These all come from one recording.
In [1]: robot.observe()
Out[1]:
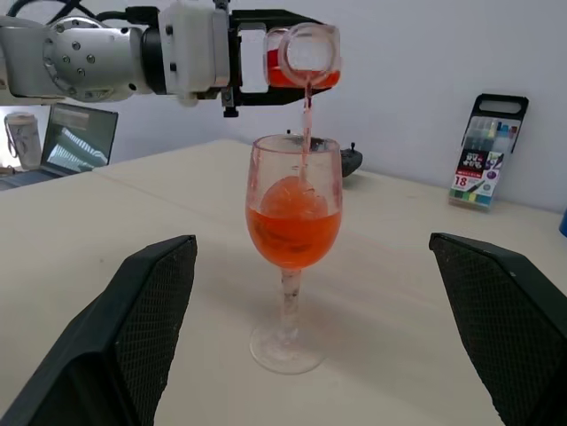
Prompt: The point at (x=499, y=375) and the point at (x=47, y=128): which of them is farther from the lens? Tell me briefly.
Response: Probably the point at (x=47, y=128).

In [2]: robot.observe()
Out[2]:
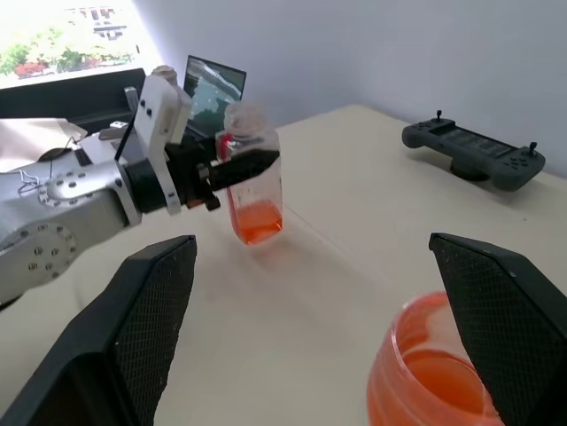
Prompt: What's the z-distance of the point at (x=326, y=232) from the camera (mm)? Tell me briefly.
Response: Somewhere near 467 mm.

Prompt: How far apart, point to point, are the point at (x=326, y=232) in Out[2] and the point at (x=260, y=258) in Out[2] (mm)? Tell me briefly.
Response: It comes to 96 mm.

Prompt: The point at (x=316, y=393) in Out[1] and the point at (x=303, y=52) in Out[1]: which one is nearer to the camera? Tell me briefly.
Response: Should be the point at (x=303, y=52) in Out[1].

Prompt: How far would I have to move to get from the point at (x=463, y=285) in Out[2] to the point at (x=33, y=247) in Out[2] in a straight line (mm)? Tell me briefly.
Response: About 282 mm apart.

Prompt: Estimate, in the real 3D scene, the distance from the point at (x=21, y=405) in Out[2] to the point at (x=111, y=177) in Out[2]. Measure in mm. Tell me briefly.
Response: approx 264 mm

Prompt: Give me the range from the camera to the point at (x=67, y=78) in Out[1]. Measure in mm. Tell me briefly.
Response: Somewhere near 260 mm.

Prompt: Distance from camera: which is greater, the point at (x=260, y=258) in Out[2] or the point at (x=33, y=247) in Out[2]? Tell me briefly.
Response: The point at (x=260, y=258) in Out[2].

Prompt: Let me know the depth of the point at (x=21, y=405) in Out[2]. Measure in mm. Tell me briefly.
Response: Around 51 mm.

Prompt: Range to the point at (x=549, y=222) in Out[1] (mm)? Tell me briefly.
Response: About 559 mm.

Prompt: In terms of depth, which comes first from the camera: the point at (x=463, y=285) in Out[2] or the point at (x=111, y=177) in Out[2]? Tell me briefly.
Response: The point at (x=463, y=285) in Out[2], it seems.

